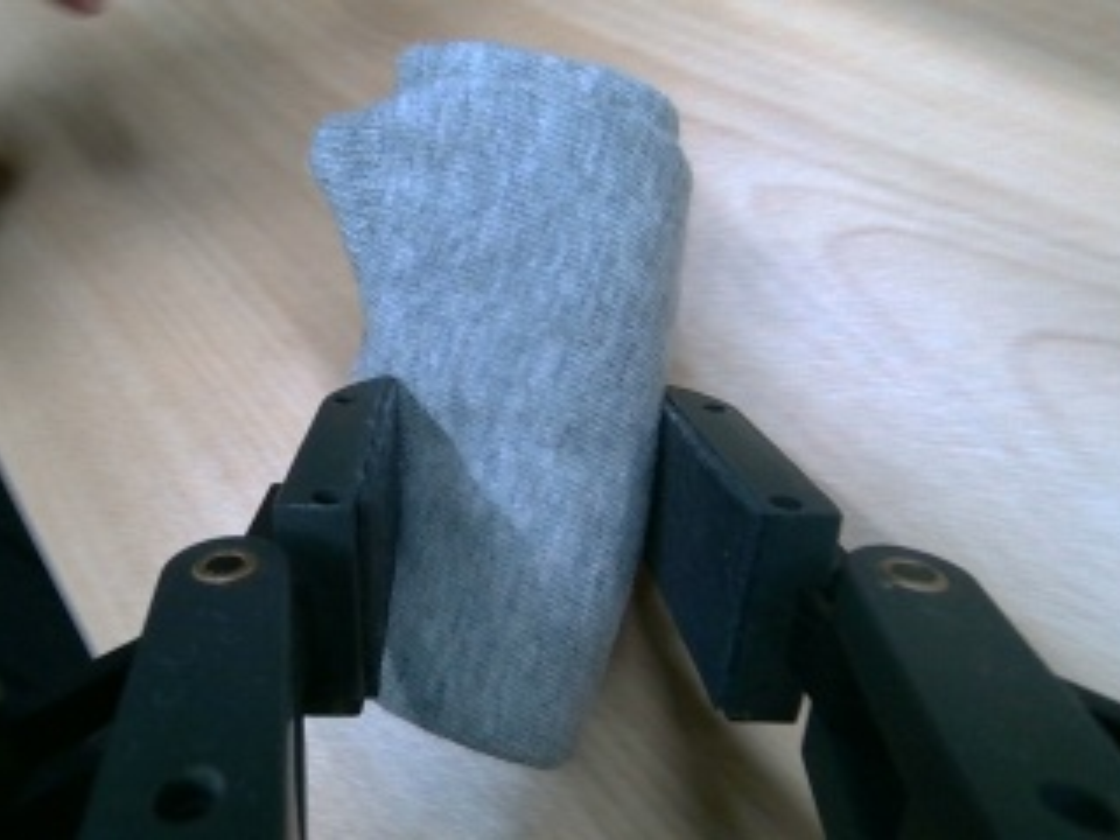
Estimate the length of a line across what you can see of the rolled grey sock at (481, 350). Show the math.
Real span ≈ 7.6 cm
Edge pixels: (439, 733), (514, 51)
Apparent span = √((514 − 439)² + (733 − 51)²) = 686 px
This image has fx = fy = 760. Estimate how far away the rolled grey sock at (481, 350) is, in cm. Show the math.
Distance from the camera = focal length × real span / apparent span = 760 × 7.6 / 686 = 8.4 cm
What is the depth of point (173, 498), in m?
0.143
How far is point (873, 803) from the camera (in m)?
0.057
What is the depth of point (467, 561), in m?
0.082
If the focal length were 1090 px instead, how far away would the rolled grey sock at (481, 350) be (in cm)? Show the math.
Distance from the camera = focal length × real span / apparent span = 1090 × 7.6 / 686 = 12.1 cm
